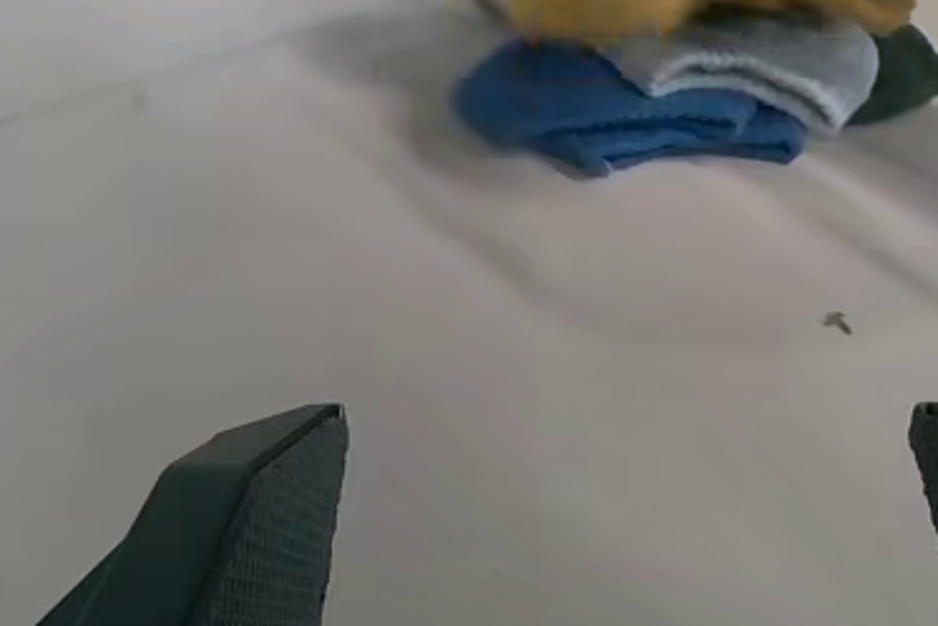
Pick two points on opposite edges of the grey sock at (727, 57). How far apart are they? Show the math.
Actual size: about 7.4 cm
Edge pixels: (635, 39), (872, 87)
Apparent size = sqrt((872 - 635)^2 + (87 - 39)^2) = 242 px
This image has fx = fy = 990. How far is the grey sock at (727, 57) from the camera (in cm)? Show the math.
Distance from the camera = focal length * actual size / apparent size = 990 * 7.4 / 242 = 30.3 cm
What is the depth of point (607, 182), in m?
0.278
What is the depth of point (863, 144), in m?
0.315
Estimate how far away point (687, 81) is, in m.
0.287
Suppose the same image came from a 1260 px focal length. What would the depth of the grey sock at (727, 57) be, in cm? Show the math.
Distance from the camera = focal length * actual size / apparent size = 1260 * 7.4 / 242 = 38.5 cm
